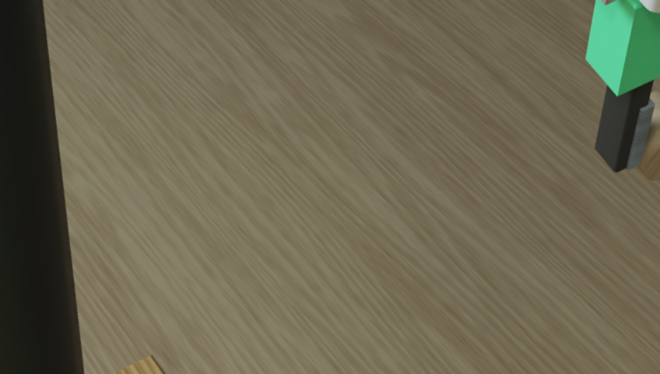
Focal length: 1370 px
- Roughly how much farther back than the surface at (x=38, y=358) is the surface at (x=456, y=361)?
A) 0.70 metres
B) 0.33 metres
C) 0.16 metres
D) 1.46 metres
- D)
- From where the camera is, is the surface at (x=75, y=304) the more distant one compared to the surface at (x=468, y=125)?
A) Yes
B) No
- B)
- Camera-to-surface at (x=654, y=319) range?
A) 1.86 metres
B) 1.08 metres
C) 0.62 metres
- A)
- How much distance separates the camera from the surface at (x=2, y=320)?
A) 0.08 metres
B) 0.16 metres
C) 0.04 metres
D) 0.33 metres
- D)
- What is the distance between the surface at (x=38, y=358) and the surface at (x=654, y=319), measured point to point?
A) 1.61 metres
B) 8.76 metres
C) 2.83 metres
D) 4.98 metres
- A)
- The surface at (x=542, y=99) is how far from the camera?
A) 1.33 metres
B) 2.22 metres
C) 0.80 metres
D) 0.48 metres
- B)
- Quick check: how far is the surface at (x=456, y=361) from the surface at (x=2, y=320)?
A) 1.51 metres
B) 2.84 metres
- A)
